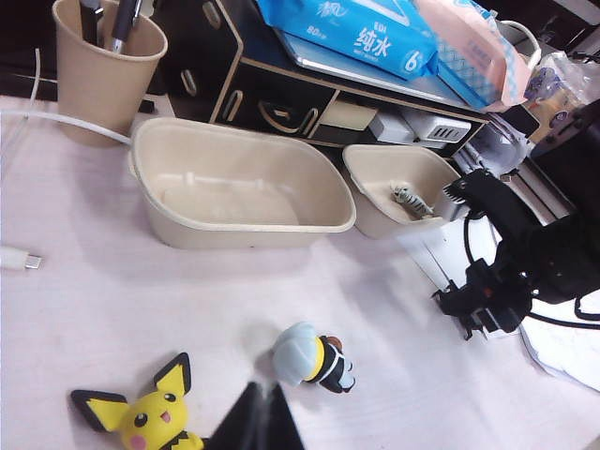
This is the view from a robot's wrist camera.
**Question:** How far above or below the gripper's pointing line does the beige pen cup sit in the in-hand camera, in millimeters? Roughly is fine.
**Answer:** up: 21 millimetres

